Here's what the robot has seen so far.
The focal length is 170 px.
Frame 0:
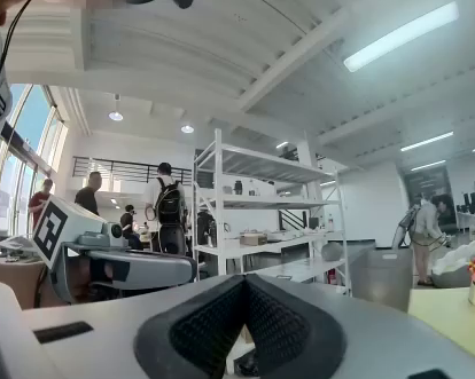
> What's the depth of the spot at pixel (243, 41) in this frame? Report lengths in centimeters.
147 cm
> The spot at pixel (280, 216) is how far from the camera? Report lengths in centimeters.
511 cm
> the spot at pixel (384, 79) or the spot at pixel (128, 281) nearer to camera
the spot at pixel (128, 281)
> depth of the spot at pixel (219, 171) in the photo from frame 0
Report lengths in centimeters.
138 cm
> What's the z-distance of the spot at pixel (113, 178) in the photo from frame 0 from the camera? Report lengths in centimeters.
642 cm
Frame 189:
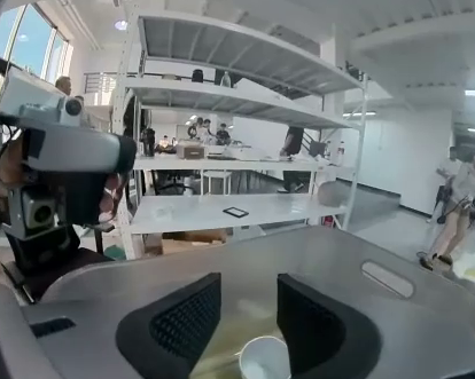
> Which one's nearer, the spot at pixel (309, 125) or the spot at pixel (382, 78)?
the spot at pixel (309, 125)
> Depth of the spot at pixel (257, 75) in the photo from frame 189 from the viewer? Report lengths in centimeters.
158 cm
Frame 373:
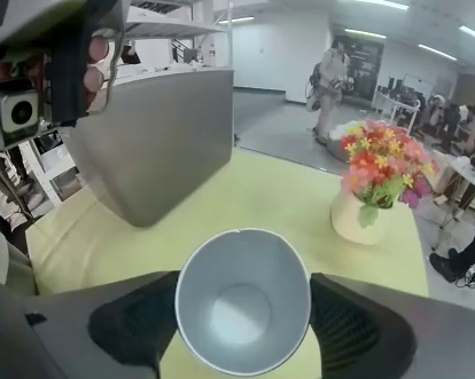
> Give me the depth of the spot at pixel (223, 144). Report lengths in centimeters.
43 cm
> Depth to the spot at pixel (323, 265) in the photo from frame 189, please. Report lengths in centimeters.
25 cm
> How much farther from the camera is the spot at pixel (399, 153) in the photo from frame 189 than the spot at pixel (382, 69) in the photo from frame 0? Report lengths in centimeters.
221 cm
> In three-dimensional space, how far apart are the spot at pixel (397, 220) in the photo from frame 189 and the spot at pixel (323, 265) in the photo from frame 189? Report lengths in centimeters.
437 cm
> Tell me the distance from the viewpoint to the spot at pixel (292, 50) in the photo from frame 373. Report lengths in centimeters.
428 cm
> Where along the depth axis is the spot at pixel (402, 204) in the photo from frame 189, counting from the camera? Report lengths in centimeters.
381 cm
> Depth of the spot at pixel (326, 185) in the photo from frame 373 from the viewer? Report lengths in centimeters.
40 cm
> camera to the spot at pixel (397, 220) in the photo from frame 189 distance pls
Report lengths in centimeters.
292 cm
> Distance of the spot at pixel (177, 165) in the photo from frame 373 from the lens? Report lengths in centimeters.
32 cm
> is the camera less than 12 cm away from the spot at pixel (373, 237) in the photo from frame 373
no
